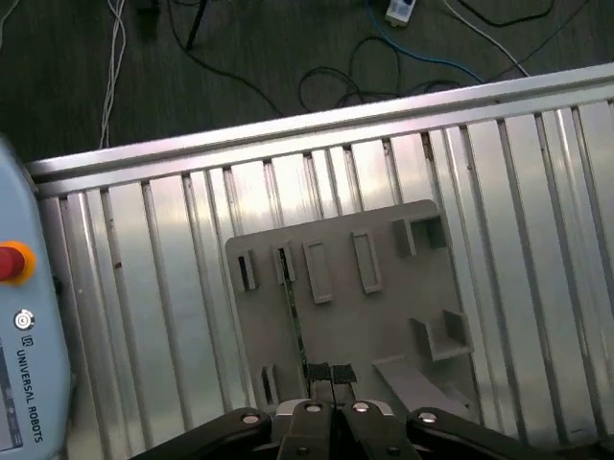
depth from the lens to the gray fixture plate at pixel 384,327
36.0 cm.
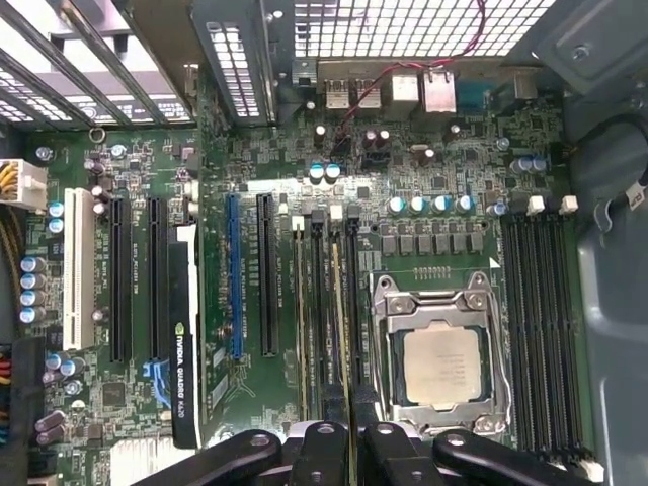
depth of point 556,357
23.2 cm.
